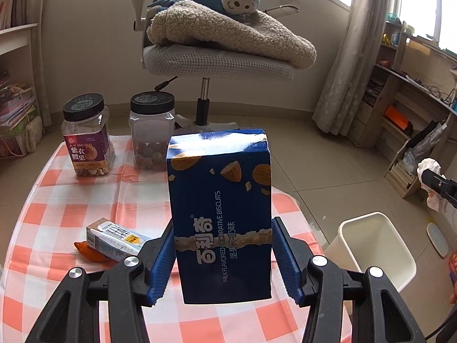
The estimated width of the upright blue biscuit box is 5.3 centimetres.
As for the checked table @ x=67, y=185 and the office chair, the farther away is the office chair.
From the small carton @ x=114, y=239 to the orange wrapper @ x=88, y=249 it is 6.3 centimetres.
